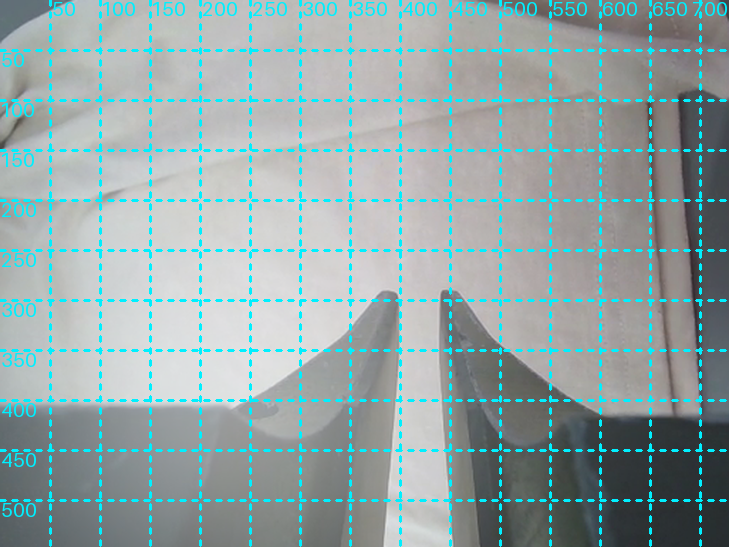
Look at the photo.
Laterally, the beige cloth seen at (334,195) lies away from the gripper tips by 4.0 cm to the left.
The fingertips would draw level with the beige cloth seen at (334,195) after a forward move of 9.1 cm.
